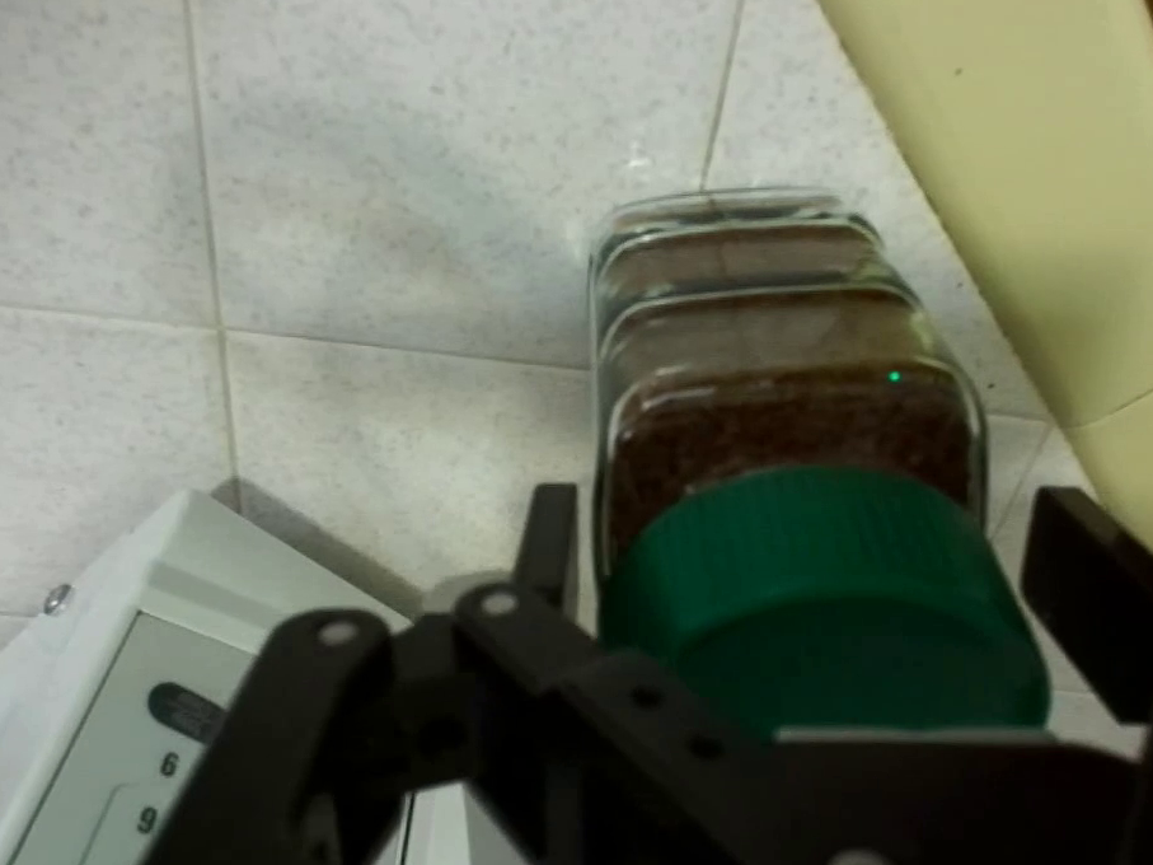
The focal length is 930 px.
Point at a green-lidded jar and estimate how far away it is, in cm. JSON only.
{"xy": [796, 564], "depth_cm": 12.7}
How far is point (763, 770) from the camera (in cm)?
8.1
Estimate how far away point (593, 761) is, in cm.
9.2
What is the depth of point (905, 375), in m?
0.144
